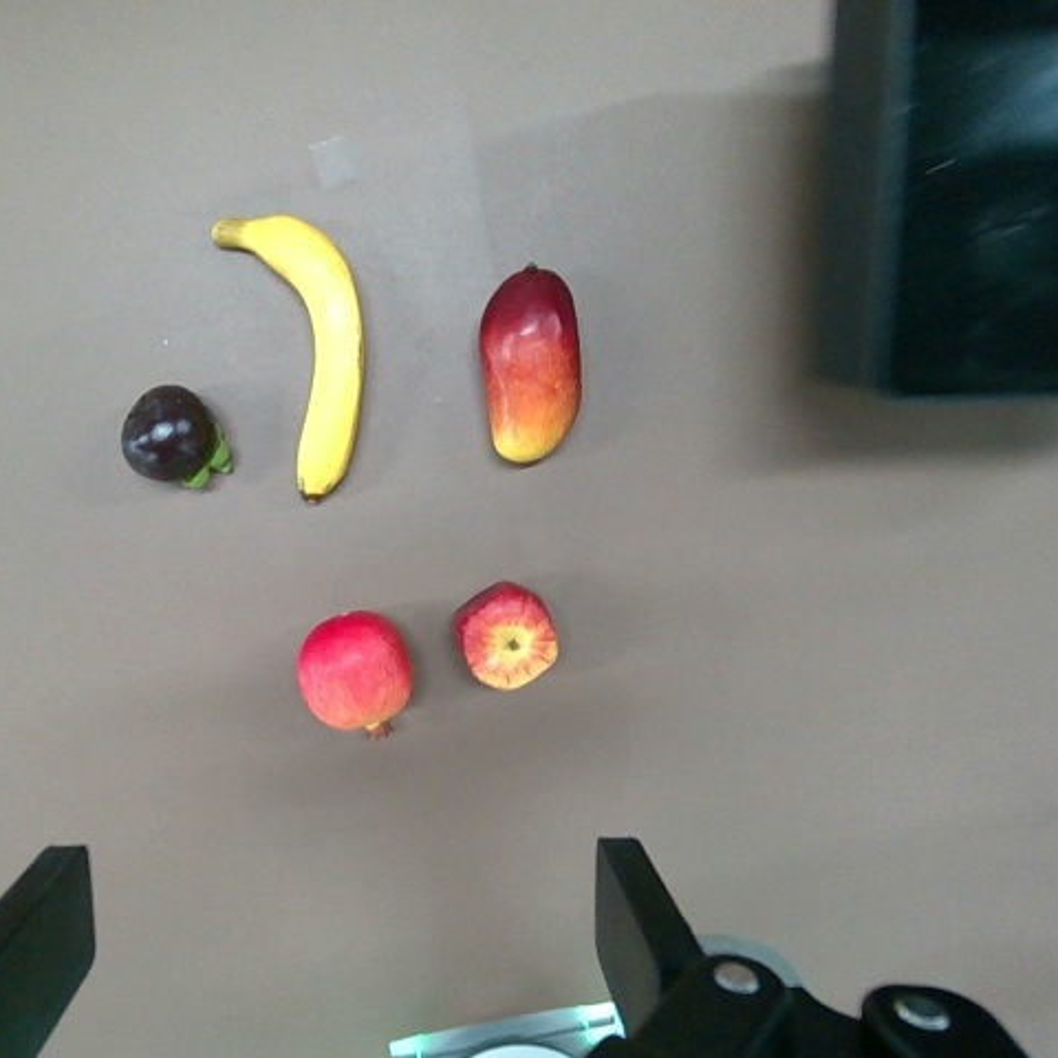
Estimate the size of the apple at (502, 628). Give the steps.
Physical span ≈ 6.5 cm
Opposite edges: (483, 589), (529, 680)
Span in pixels = √((529 - 483)² + (680 - 589)²) = 102 px
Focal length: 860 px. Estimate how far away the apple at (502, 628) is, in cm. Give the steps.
Depth = focal length × physical span / span in pixels = 860 × 6.5 / 102 = 54.8 cm
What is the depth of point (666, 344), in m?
0.580
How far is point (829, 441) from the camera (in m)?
0.590
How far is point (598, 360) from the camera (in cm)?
58.2
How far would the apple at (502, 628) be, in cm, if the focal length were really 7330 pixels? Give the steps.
Depth = focal length × physical span / span in pixels = 7330 × 6.5 / 102 = 467.1 cm
